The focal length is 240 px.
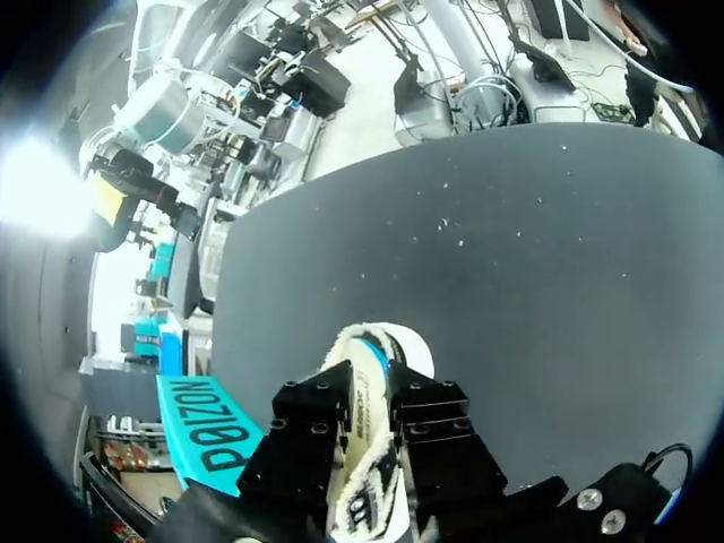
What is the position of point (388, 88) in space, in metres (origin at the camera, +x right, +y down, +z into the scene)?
(0.143, -1.431, 1.382)

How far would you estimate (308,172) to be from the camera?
1702mm

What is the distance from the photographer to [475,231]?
17.9 centimetres

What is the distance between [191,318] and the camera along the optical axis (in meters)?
1.026

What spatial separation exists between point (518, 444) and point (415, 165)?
0.272 metres

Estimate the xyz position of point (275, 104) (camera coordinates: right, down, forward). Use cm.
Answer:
(-92.4, -170.7, 175.3)

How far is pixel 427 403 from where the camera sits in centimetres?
7.6

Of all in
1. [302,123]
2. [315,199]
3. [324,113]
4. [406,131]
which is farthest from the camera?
[324,113]

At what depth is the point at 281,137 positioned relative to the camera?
149.5 cm

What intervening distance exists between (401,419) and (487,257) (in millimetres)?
141

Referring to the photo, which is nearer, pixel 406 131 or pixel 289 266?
pixel 289 266

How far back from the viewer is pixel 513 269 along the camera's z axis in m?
0.156

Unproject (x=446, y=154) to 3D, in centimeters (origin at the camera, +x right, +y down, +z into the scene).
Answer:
(7.6, -12.3, 20.7)

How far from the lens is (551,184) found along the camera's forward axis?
0.142m

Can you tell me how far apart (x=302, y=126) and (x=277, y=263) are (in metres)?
1.772

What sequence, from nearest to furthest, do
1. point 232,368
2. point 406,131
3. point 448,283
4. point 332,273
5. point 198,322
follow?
point 448,283 < point 332,273 < point 232,368 < point 406,131 < point 198,322

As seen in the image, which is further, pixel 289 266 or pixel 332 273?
pixel 289 266

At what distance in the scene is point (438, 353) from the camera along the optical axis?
18.0 cm

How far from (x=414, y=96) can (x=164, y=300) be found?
484.5 cm

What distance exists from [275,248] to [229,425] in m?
0.309

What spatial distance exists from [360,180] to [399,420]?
0.850 ft

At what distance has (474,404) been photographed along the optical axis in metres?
0.153

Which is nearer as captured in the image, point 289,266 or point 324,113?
point 289,266
